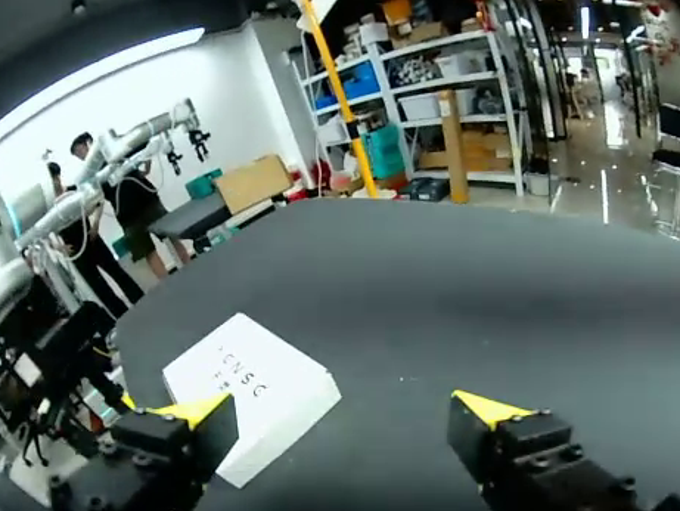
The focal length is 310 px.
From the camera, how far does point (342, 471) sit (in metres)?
0.220

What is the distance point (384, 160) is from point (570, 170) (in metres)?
2.024

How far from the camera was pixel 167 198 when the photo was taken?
2.849 meters

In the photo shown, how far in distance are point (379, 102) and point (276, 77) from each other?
133.9 centimetres

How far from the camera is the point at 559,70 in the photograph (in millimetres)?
3468

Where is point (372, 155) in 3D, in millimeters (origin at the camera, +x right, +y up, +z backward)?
(307, 947, -2826)

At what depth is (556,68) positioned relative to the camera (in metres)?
3.464

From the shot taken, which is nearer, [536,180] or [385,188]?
[536,180]

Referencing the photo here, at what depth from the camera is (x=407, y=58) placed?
7.945 feet

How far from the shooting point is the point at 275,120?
11.789ft

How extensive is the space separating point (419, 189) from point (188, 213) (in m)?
1.936

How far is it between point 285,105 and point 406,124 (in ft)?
5.152

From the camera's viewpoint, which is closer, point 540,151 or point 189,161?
point 540,151

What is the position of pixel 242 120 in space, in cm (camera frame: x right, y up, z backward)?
(-115.9, 164.0, -334.8)

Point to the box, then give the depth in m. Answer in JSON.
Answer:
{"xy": [251, 390], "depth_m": 0.289}

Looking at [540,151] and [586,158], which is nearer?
[540,151]

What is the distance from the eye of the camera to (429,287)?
41.4 centimetres

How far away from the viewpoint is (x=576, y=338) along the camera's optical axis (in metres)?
0.250
